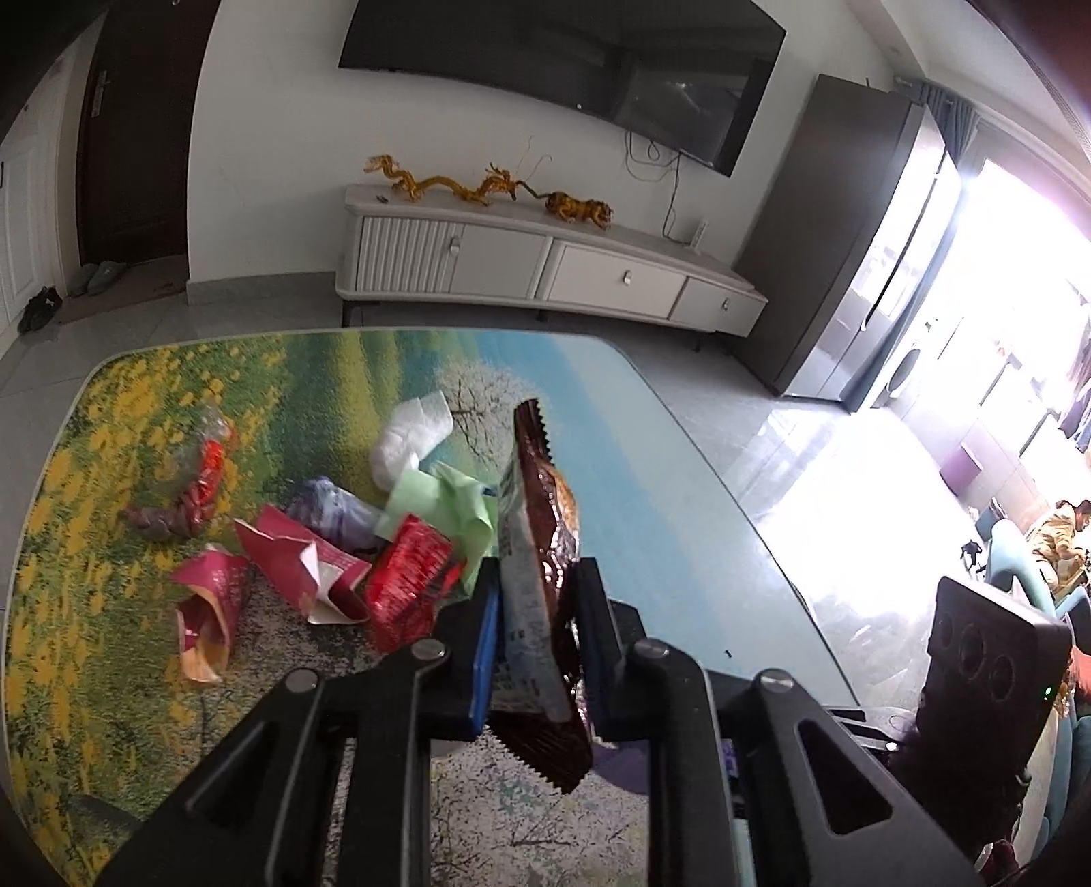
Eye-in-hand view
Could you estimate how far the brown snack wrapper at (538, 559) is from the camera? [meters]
About 0.110 m.
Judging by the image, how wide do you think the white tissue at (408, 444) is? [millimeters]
I'd put it at 34 mm.
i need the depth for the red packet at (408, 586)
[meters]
The camera is 0.171 m from the red packet at (408, 586).
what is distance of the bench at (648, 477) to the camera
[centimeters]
Estimated at 32.8 cm.
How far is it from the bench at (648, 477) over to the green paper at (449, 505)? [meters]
About 0.175 m, straight-line.
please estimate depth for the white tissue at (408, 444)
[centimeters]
It's 24.5 cm away.
